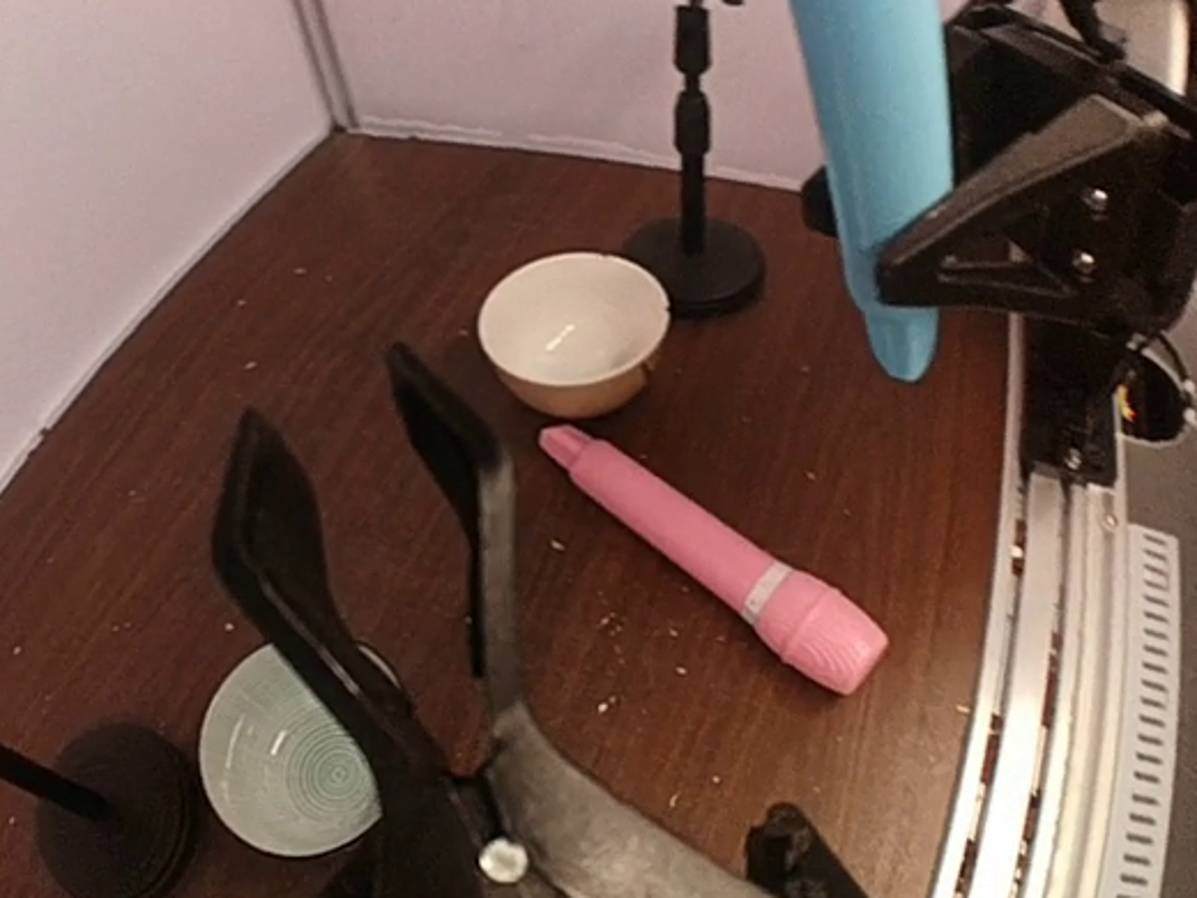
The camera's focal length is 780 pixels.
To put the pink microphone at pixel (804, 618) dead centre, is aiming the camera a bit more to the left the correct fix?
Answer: No.
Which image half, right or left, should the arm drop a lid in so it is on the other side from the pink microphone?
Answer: Left.
